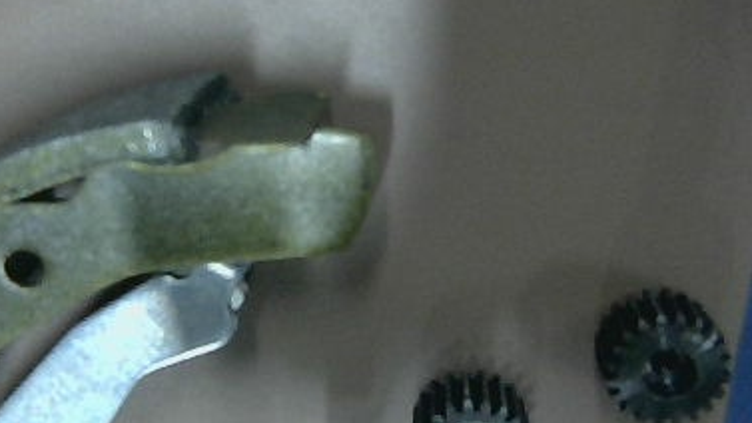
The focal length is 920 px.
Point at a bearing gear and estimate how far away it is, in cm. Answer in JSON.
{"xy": [663, 350], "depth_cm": 16.1}
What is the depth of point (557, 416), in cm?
17.4
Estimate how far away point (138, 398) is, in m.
0.17
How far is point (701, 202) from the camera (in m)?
0.16
